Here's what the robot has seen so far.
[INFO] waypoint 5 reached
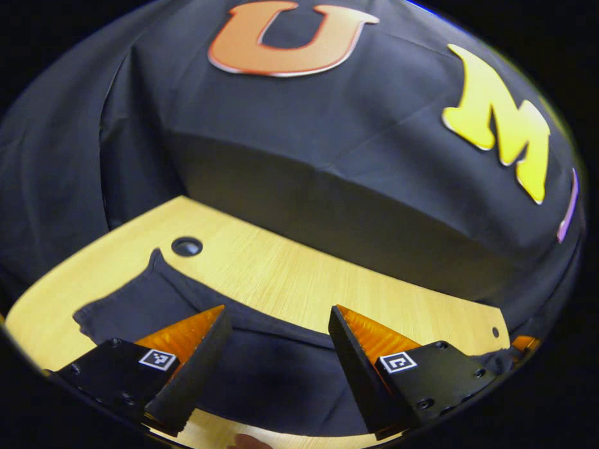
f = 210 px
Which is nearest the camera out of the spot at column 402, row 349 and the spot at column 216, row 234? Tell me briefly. Should be the spot at column 402, row 349.
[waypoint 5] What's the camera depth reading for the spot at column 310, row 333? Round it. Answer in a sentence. I'd say 10 inches.
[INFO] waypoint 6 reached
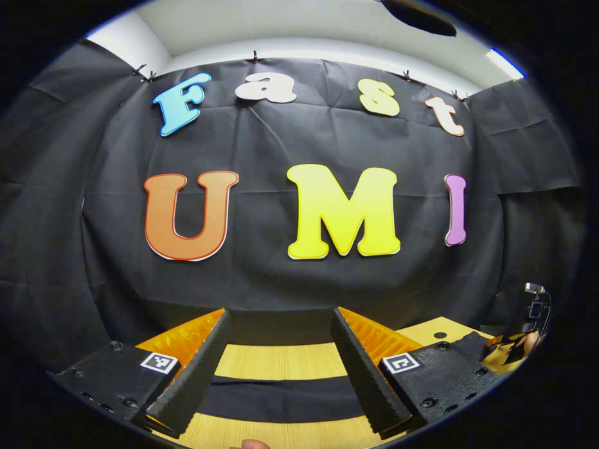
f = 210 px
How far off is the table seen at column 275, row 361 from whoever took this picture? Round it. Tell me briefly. 20 inches, roughly.
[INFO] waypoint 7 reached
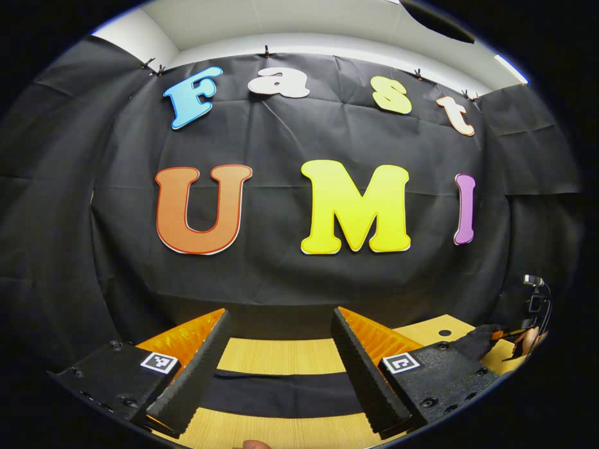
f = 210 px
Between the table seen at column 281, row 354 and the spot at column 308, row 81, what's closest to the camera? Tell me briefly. the table seen at column 281, row 354
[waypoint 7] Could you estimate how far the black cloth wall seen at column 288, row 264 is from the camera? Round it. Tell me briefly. 25 inches, roughly.
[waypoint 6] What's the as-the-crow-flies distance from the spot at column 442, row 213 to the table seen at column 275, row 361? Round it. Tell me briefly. Best guess: 32 inches.
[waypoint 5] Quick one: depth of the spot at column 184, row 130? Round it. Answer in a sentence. That's 13 inches.
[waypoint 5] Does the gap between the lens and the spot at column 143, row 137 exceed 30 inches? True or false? false
